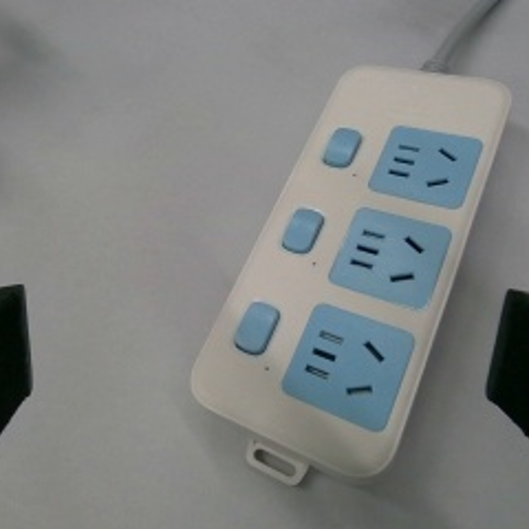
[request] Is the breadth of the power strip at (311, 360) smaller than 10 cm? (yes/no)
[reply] Yes
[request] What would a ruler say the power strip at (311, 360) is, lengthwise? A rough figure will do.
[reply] 17 cm
